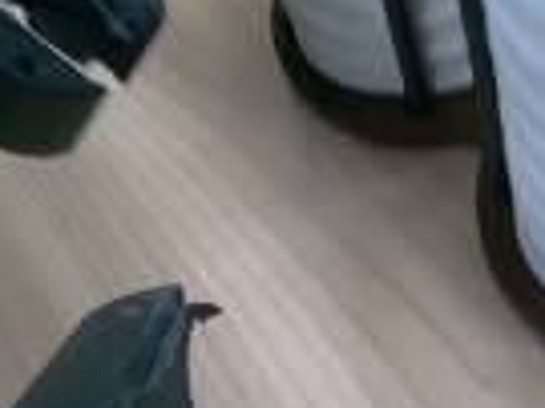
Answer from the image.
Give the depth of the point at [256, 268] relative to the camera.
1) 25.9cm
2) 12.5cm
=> 1)
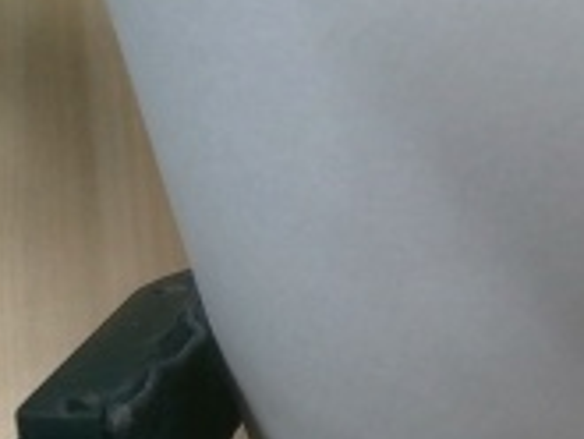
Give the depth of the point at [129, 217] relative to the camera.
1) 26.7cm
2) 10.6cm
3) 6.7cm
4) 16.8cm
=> 1)
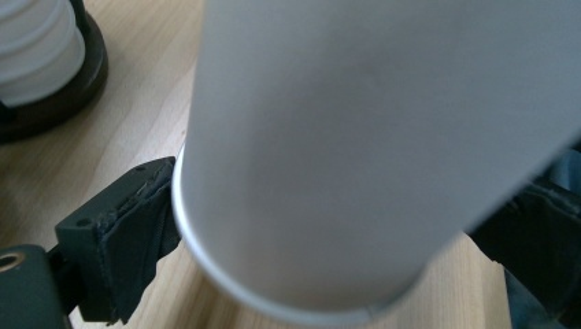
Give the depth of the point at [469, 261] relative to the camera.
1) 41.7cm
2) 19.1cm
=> 2)
